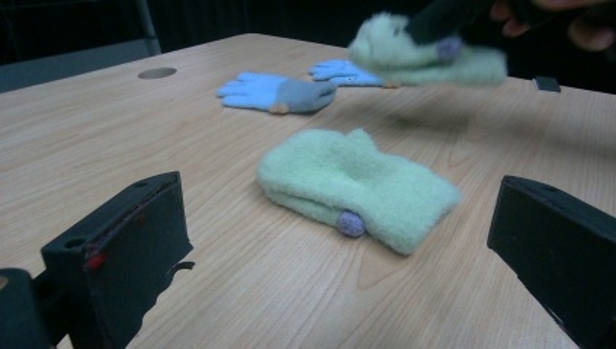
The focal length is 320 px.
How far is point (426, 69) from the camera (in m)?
0.24
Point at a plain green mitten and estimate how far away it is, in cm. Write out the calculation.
Pixel: (353, 186)
Endpoints: (276, 147), (438, 219)
Size in the image = √((438 - 276)² + (219 - 147)²) = 177 px
Actual size ≈ 10.6 cm
Depth = focal length · actual size / size in the image = 320 · 10.6 / 177 = 19.2 cm
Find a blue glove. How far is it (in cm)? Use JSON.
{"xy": [275, 93], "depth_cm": 32.5}
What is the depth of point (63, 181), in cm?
22.4
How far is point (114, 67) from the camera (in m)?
0.45
